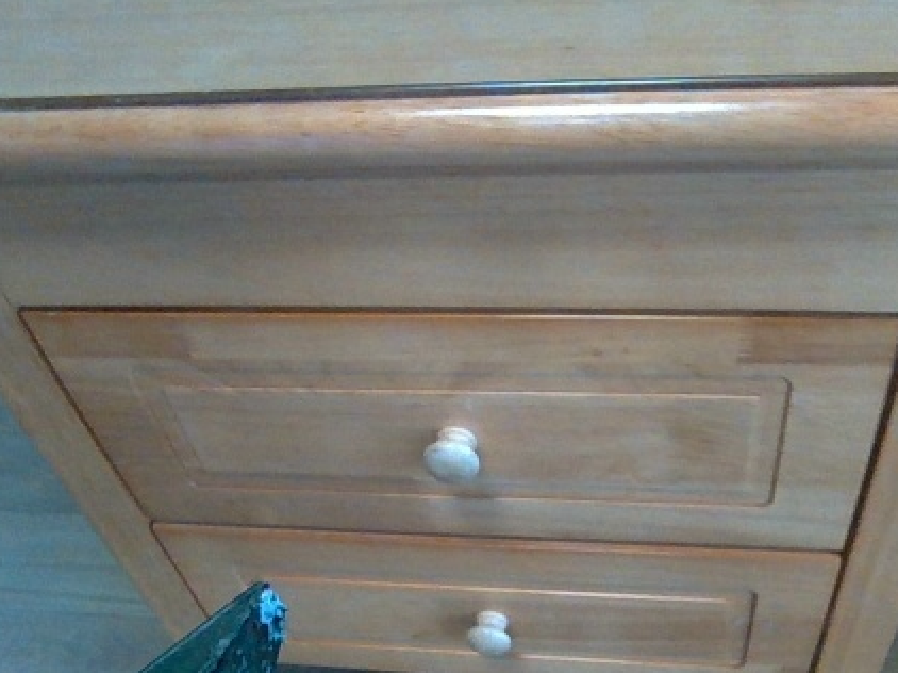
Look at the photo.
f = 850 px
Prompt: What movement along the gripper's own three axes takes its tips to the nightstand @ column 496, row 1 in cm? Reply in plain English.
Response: The arm brings its fingertips to the nightstand by translating the gripper 2.6 centimetres left, 4.5 centimetres up and 29.1 centimetres forward.

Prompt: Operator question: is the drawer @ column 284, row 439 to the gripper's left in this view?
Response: yes

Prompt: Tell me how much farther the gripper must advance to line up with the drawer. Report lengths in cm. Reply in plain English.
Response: Ignoring sideways offset, the drawer is ahead of the fingertips along the gripper's pointing direction by 26.9 centimetres.

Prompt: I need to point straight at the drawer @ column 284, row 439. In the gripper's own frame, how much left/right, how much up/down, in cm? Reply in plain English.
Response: The sideways and vertical offset from the gripper's axis to the drawer @ column 284, row 439 is 13.1 centimetres left and 14.4 centimetres down.

